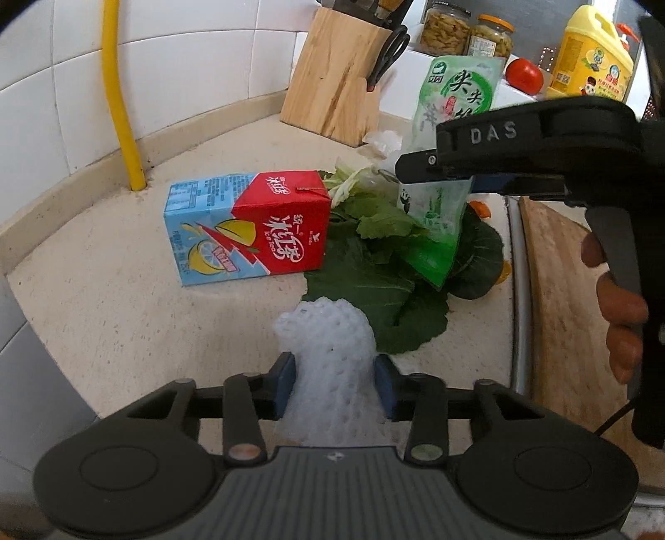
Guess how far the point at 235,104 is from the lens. From the viewpoint of this photo, the point at 235,104 is 40.0 cm away.
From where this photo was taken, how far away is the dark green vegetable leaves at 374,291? The dark green vegetable leaves at 374,291 is at a depth of 21.6 cm.
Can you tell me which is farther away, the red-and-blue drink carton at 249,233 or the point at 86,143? When the red-and-blue drink carton at 249,233 and the point at 86,143 are compared by camera distance, the farther is the point at 86,143.
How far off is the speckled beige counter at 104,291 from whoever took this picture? Measured from the camera, the speckled beige counter at 104,291 is 18.7 cm away.
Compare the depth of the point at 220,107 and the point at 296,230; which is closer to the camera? Comparing the point at 220,107 with the point at 296,230, the nearer to the camera is the point at 296,230.
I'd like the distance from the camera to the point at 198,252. The point at 198,252 sits 18.6 cm from the camera.
